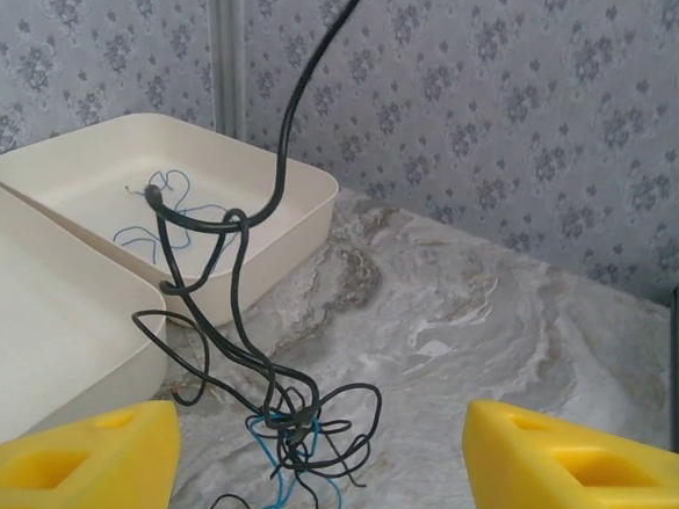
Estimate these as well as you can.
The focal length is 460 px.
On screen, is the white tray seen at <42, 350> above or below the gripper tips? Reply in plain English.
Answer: In the photo, the white tray seen at <42, 350> is above the gripper tips.
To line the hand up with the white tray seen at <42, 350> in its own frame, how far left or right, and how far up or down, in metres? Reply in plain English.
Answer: The in-plane displacement from the gripper axis to the white tray seen at <42, 350> amounts to 0.246 metres left and 0.177 metres down.
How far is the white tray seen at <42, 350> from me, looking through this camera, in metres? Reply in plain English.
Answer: In this image, the depth of the white tray seen at <42, 350> is roughly 0.401 metres.
